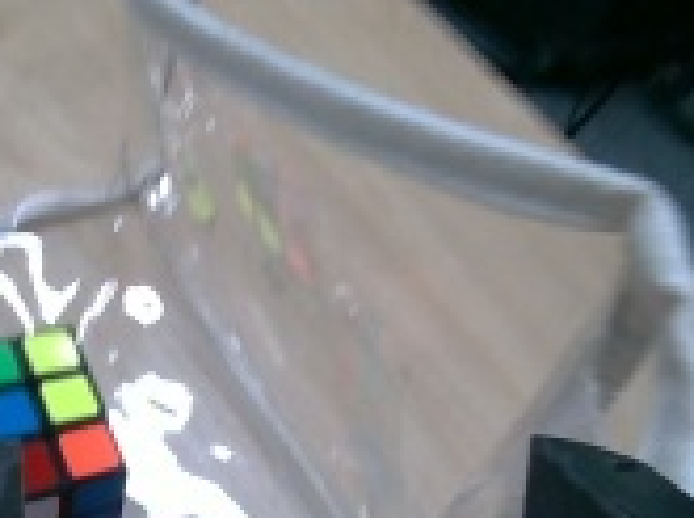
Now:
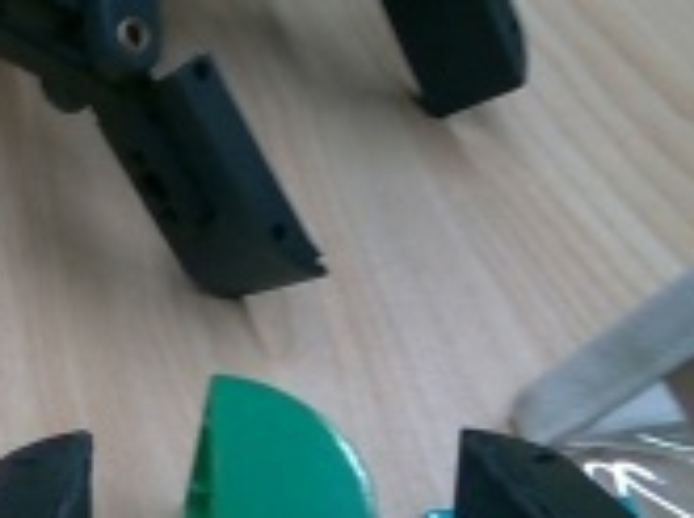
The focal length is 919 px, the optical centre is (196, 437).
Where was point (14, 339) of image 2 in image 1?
out of view
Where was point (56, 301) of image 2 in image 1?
out of view
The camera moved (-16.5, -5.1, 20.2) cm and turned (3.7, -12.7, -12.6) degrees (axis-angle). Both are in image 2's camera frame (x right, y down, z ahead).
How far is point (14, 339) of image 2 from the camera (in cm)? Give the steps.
Match in image 1: out of view, so can't triangulate
Depth by eye ≈ 15.4 cm
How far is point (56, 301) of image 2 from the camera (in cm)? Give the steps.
Match in image 1: out of view, so can't triangulate
Depth by eye ≈ 16.0 cm
